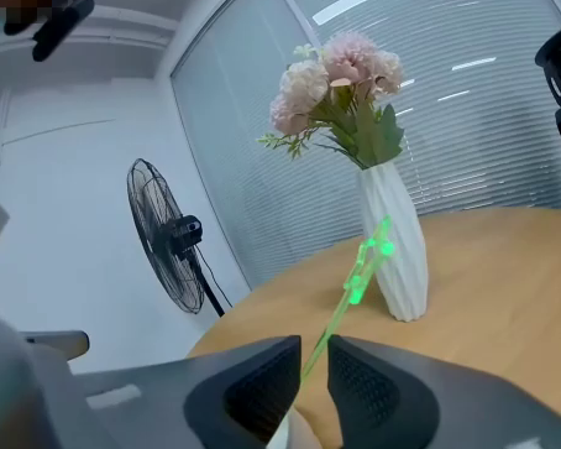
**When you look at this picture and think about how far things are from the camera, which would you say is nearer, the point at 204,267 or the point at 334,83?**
the point at 334,83

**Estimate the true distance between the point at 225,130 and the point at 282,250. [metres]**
around 0.83 metres

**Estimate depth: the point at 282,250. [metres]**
around 1.14 metres

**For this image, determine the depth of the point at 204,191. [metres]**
around 1.44 metres

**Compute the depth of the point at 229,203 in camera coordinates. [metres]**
around 1.29 metres

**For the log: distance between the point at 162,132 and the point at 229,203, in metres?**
around 0.89 metres

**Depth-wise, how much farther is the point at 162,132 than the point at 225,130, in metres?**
around 0.27 metres

